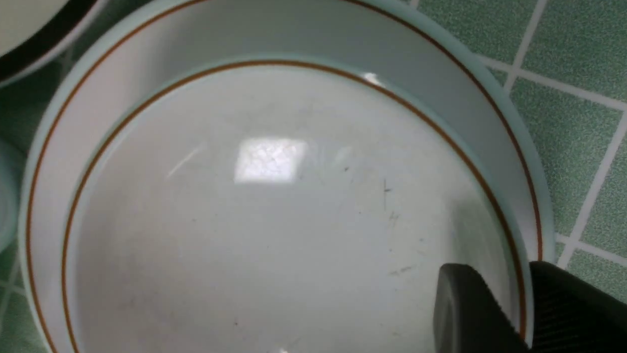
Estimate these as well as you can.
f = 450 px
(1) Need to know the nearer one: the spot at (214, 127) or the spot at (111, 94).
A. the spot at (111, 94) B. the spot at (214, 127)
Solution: B
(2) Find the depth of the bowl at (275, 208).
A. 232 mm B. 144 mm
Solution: B
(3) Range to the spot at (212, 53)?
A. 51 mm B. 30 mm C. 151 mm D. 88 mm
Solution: C
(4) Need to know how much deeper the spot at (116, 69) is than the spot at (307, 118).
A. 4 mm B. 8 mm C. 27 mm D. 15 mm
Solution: C
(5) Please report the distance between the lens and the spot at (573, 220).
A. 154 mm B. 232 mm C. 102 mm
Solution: A
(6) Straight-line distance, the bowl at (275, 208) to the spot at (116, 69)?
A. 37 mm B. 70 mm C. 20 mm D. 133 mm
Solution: B
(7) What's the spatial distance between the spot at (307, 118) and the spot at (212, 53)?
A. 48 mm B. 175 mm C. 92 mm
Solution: A
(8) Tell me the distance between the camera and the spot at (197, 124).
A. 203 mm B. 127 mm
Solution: B
